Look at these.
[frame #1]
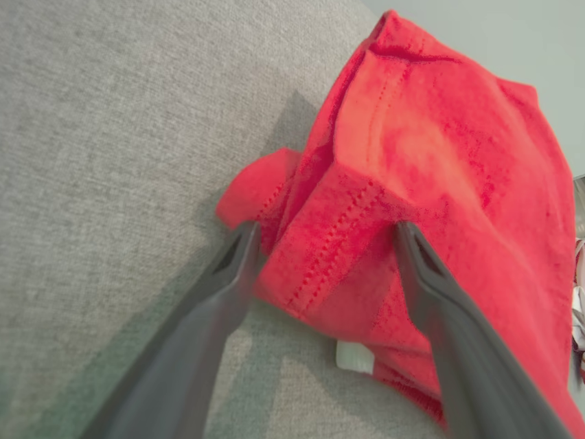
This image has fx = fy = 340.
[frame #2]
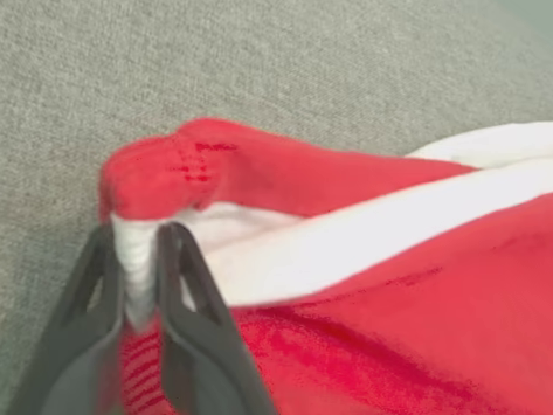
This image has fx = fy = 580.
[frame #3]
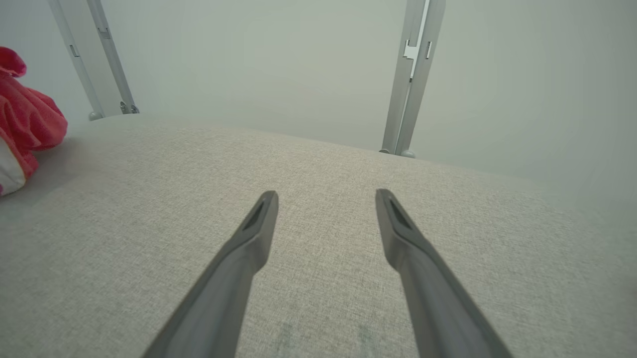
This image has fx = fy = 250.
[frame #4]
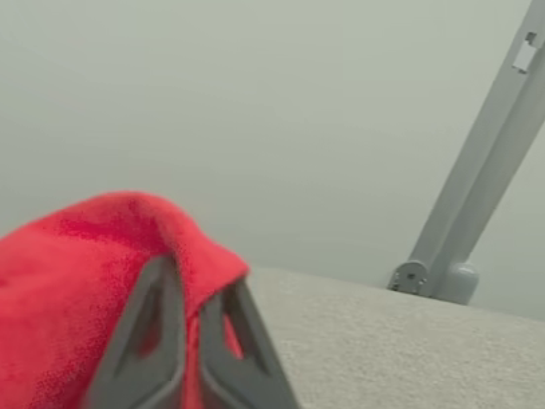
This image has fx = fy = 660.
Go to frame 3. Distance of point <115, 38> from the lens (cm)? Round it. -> 74 cm
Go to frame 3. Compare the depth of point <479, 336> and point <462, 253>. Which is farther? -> Point <462, 253>
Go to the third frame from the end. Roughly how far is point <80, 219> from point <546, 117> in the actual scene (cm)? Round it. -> 23 cm
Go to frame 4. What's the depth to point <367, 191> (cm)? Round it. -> 56 cm
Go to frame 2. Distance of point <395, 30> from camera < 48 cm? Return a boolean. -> True
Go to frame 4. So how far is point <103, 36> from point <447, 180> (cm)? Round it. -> 30 cm
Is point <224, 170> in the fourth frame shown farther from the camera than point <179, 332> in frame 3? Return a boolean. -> True
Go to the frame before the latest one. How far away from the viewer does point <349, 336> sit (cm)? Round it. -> 15 cm
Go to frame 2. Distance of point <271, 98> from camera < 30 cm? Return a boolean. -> True
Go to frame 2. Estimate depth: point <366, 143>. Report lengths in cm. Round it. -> 19 cm
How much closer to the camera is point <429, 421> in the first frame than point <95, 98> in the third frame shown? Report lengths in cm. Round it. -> 58 cm
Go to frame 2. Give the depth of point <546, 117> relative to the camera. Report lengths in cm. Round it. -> 28 cm
